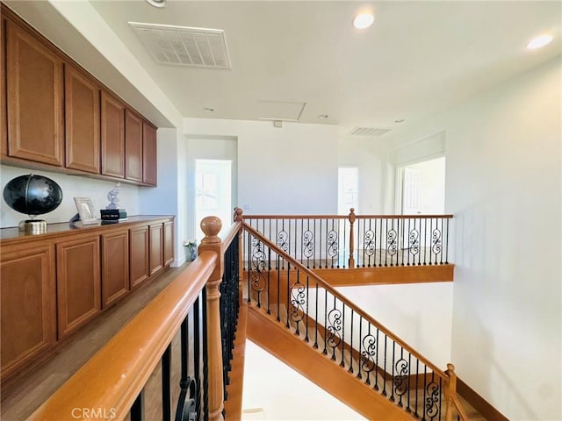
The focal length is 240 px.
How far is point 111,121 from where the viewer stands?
284cm

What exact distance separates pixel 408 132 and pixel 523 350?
13.0 ft

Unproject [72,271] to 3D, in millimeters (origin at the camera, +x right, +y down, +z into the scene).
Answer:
(-1756, 514, 2027)

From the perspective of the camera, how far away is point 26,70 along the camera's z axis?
1.76m

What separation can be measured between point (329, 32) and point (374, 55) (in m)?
0.63

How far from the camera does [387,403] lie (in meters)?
2.73

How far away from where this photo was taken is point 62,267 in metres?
1.92

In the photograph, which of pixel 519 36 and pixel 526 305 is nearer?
pixel 519 36

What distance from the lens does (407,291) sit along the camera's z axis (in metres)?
3.96

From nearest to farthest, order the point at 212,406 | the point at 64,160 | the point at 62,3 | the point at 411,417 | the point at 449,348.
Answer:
1. the point at 212,406
2. the point at 62,3
3. the point at 64,160
4. the point at 411,417
5. the point at 449,348

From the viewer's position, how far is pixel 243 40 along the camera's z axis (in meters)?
2.32

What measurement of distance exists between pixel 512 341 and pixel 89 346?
15.3ft

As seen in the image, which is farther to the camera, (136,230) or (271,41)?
(136,230)

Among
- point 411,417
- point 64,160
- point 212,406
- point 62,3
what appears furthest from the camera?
point 411,417

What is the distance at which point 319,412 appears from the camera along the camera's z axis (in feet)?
10.7

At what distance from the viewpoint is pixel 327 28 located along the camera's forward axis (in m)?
2.15

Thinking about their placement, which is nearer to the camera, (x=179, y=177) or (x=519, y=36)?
(x=519, y=36)

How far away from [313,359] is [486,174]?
11.1ft

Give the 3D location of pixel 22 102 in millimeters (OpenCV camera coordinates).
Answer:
(-1858, -779, 1729)

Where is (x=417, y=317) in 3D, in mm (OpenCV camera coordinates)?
(2266, 1785, 3996)

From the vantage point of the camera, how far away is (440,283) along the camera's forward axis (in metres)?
3.96

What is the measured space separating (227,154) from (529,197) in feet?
15.0

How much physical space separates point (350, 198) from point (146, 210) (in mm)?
4406
